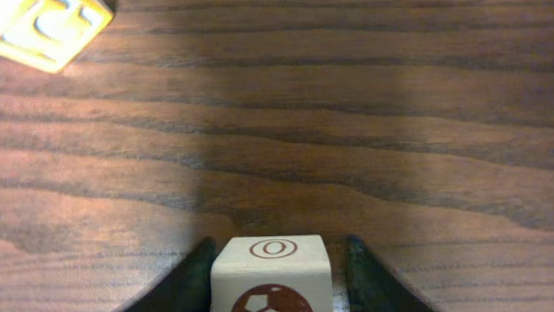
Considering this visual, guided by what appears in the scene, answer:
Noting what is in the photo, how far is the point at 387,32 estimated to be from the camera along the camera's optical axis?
104 millimetres

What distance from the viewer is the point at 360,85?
4.13 inches

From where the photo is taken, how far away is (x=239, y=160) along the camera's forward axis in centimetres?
10.7

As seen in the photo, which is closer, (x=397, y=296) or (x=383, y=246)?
(x=397, y=296)

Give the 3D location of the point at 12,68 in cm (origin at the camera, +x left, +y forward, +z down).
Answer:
(9.8, 11.1, -3.2)

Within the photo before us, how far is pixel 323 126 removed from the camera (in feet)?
0.346

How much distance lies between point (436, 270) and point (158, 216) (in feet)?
0.317

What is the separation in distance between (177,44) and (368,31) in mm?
67

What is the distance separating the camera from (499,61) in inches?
4.03

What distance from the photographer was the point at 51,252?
110mm

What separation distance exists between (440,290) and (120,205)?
4.48 inches

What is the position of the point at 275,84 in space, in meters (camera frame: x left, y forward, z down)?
(0.000, 0.106, -0.025)

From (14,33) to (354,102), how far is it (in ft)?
0.343

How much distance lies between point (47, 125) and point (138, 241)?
5.4 cm

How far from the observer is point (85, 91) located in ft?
0.359

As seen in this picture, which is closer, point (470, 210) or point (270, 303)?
point (270, 303)

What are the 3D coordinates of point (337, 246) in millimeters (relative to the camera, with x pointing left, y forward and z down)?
(-20, 105, 31)

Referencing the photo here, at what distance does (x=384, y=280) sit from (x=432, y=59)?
0.075 meters

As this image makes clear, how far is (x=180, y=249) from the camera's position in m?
0.108

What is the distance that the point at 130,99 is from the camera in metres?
0.109

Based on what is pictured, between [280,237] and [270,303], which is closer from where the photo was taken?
[270,303]
